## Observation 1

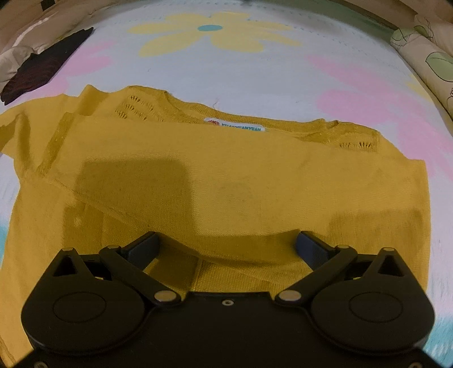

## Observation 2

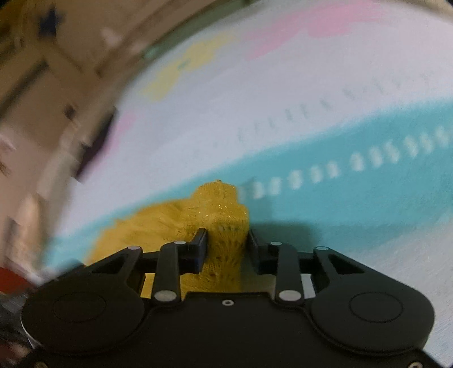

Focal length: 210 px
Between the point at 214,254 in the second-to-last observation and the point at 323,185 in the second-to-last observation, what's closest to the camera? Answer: The point at 214,254 in the second-to-last observation is closer to the camera.
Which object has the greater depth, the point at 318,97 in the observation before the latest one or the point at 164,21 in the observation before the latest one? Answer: The farther one is the point at 164,21 in the observation before the latest one.
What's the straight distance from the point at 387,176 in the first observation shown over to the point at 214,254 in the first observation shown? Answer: It's about 6.6 inches.
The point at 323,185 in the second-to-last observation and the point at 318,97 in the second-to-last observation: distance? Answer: Estimated: 4.9 inches.
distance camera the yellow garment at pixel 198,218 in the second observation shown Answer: About 5.3 inches from the camera.
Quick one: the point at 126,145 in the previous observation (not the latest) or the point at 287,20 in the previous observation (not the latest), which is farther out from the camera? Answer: Probably the point at 287,20 in the previous observation (not the latest).
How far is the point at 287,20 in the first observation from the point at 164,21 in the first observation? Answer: Straight line: 10.1 inches.
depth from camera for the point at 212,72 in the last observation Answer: The point at 212,72 in the last observation sits about 14.7 inches away.
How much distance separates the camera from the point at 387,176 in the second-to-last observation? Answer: Roughly 6.3 inches from the viewpoint.
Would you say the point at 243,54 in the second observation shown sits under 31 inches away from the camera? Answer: Yes.
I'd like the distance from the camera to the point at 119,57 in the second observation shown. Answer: About 36.7 inches.
